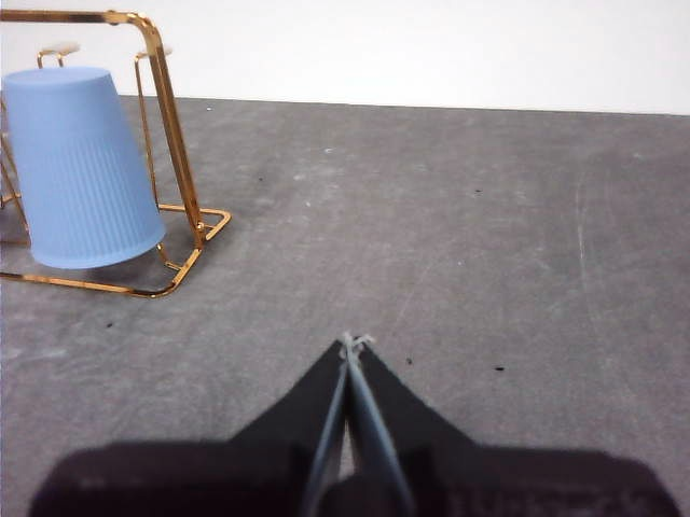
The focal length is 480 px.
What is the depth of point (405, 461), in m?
0.069
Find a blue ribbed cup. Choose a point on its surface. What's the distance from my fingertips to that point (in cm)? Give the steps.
Where the fingertips would meet: at (357, 373), depth ≈ 12.3 cm
Blue ribbed cup: at (87, 196), depth ≈ 28.7 cm
Ahead = object depth - fingertip depth = 28.7 - 12.3 = 16.4 cm
Right of the fingertips ≈ -15.7 cm
Down from the fingertips ≈ -6.5 cm
Straight-line distance = √(ahead² + right² + down²) = √(16.4² + (-15.7)² + (-6.5)²) = 23.6 cm
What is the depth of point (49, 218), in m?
0.289
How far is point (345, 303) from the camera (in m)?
0.338
